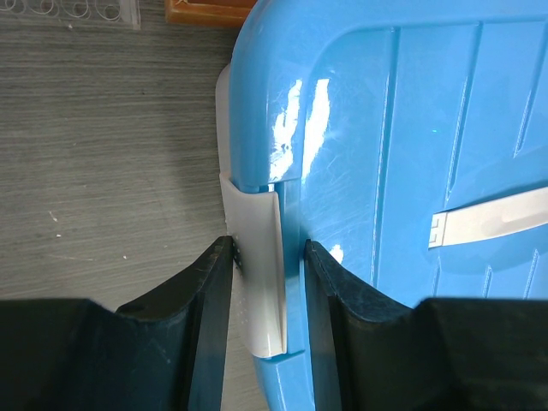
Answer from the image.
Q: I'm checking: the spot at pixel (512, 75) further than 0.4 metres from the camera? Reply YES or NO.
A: NO
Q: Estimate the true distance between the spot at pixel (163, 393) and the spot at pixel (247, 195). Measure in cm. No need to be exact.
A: About 7 centimetres
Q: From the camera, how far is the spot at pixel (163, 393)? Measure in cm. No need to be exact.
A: About 6 centimetres
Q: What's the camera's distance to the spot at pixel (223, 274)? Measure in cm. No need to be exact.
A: About 11 centimetres
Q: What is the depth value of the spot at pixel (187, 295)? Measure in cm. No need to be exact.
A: About 8 centimetres
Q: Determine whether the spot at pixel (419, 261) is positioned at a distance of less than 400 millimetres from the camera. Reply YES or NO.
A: YES
